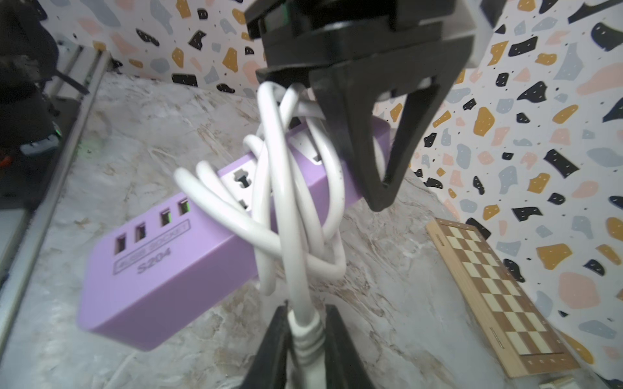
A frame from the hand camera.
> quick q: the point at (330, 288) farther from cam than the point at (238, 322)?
yes
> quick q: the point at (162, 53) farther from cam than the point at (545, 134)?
yes
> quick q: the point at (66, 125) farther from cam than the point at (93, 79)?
no
